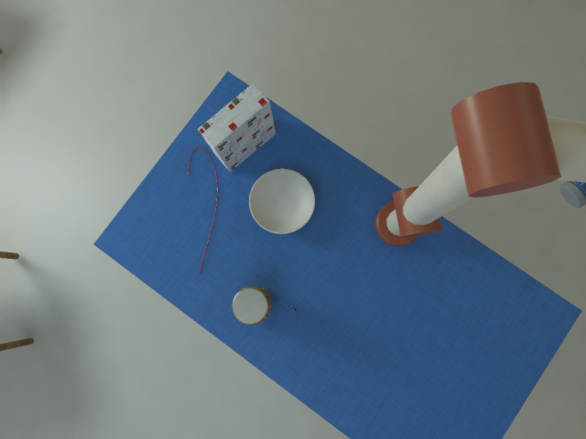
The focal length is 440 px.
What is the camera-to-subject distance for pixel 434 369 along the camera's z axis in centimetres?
106.6

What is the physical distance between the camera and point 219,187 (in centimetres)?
114.3

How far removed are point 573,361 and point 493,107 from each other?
1.870m

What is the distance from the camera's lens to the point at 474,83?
203.5 centimetres

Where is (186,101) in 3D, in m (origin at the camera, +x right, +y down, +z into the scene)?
(-0.494, -0.545, 2.058)

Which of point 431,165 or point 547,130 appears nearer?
point 547,130

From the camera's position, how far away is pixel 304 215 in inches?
43.62

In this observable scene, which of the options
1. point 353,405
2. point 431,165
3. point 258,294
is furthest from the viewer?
point 431,165

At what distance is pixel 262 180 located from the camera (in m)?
1.112

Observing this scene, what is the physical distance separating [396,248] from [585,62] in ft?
5.352

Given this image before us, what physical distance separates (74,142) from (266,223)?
1.377 m

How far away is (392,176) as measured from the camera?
1.983 metres

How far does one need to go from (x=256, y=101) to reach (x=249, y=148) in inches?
6.84

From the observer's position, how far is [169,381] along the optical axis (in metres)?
1.881

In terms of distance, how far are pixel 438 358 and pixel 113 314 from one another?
55.83 inches

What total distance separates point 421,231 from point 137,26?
1.850 meters

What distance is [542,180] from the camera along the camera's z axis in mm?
434

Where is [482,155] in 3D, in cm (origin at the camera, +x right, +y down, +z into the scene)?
(18.2, -6.2, 42.9)

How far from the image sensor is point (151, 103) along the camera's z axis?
206.1 cm

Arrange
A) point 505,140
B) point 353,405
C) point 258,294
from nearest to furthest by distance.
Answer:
point 505,140, point 258,294, point 353,405

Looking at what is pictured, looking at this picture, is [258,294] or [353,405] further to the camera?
[353,405]

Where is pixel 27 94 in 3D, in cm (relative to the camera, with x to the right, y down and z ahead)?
(-124.7, -58.6, 208.2)
